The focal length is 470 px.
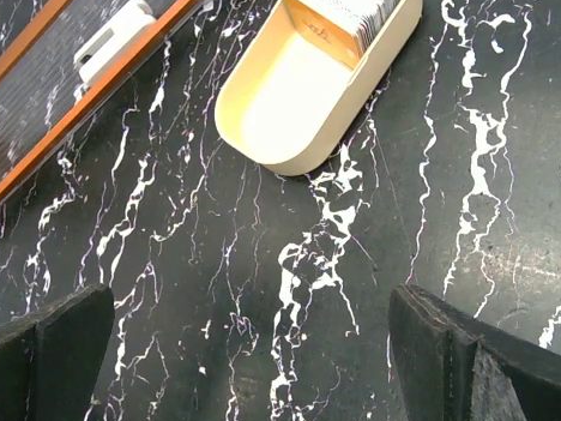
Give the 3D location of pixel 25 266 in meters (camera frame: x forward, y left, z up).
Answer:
(0.534, 0.294, -0.065)

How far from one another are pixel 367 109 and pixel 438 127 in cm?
5.9

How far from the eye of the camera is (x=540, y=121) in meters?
0.317

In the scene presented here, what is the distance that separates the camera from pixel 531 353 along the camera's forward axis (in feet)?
0.289

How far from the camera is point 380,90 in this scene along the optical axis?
378mm

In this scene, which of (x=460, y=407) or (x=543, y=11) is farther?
(x=543, y=11)

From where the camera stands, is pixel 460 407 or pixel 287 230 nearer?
pixel 460 407

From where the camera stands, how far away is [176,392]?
0.398 meters

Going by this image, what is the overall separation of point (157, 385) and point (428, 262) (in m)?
0.257

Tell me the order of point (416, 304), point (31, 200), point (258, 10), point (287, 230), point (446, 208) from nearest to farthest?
point (416, 304), point (446, 208), point (287, 230), point (258, 10), point (31, 200)

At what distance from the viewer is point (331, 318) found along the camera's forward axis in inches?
13.80

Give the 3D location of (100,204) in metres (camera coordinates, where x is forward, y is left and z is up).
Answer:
(0.498, 0.191, 0.006)

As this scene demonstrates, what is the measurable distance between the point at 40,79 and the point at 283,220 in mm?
414

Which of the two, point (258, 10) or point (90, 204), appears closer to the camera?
point (258, 10)

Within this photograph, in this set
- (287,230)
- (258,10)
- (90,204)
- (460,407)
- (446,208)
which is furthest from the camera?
(90,204)

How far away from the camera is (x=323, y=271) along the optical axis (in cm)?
36.3

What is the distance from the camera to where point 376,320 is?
1.097 feet

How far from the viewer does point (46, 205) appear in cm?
54.2

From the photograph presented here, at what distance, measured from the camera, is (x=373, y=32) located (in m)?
0.341

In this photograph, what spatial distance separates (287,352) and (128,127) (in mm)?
296

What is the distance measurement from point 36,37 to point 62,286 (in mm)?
315

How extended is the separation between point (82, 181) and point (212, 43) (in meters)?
0.207

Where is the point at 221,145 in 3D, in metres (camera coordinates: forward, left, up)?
(0.439, 0.055, 0.059)
